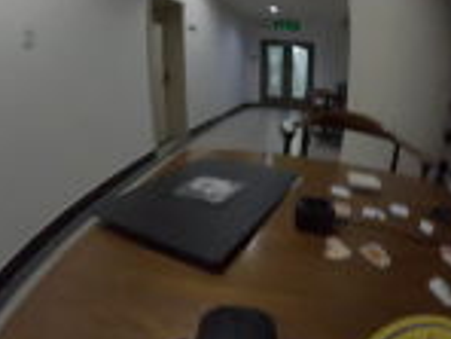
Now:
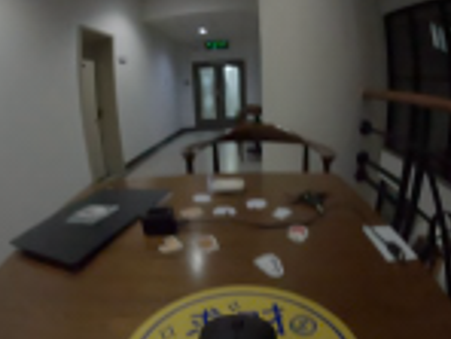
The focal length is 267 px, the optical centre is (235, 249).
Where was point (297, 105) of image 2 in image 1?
[386, 100]
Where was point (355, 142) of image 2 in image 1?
[439, 149]
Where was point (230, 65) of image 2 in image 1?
[299, 46]
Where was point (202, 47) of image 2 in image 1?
[272, 25]
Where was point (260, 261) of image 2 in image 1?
[432, 285]
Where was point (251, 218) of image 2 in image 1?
[401, 227]
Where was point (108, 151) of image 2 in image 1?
[172, 117]
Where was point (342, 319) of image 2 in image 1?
out of view
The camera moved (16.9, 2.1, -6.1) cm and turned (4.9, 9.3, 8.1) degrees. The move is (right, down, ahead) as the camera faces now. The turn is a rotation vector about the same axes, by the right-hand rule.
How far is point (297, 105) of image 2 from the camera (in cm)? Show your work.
In image 1: (386, 100)
Lens distortion: too large to triangulate
Estimated depth ≈ 140.7 cm
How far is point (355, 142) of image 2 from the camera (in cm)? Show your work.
In image 1: (439, 149)
Lens distortion: too large to triangulate
Estimated depth ≈ 136.5 cm
